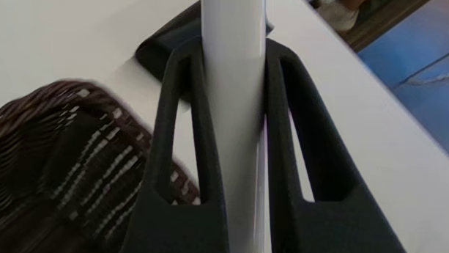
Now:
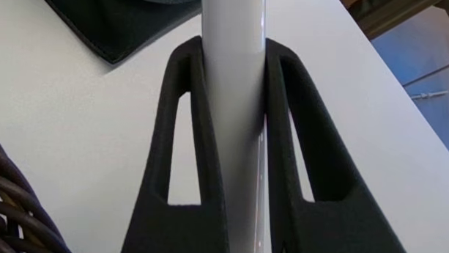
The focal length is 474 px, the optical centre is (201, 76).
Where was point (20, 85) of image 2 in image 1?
hidden
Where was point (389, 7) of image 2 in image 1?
[394, 4]
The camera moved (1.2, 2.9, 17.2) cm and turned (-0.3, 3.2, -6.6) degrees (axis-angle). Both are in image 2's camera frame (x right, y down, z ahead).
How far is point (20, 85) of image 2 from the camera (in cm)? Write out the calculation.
In image 1: hidden, so can't triangulate
Depth by eye: about 23.4 cm
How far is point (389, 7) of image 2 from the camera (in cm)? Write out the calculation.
In image 1: (394, 4)
Lens distortion: small
Corrected for the turn = (394, 4) rotated by (0.3, -3.2, 6.6) degrees = (371, 24)
Parallax in x = 371 - 389 = -18 px
Pixels from centre = 371 - 201 = 170 px
Depth = (focal length * move right - pixels from centre * move ahead) / parallax = (474 * 1.2 - 170 * 17.2) / (-18) = (568.8 - 2924) / (-18) = -2355.2 / (-18) = 130.8 cm
